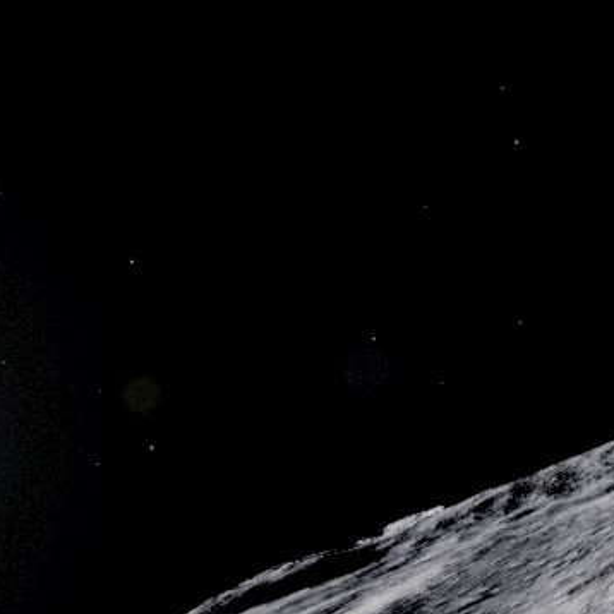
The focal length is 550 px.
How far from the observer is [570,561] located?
30.9m

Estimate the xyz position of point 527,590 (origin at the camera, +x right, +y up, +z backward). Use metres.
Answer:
(11.24, -15.09, -28.15)

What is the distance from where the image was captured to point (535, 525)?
53.3m

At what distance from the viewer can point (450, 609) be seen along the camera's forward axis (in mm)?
29726

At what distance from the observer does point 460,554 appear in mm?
52578

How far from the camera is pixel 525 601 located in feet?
87.0

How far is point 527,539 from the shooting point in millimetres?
44394

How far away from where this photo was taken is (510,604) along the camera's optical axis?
26831mm

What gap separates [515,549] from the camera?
41.2 metres

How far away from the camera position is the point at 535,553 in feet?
120

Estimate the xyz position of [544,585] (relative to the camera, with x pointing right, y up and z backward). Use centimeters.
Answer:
(1199, -1467, -2799)
